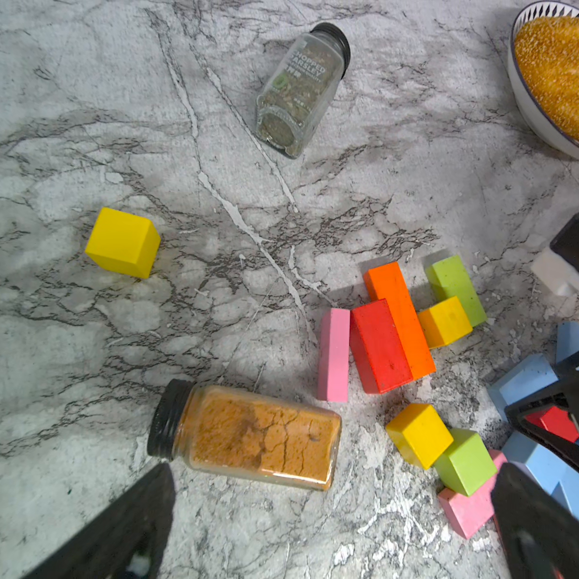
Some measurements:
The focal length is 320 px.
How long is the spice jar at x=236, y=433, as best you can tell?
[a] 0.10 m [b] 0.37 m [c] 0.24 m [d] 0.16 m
[a] 0.10 m
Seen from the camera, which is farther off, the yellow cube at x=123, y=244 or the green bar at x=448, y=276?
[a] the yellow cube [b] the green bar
[b] the green bar
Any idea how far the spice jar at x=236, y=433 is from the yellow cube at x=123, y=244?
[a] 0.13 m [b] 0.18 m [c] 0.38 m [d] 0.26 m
[a] 0.13 m
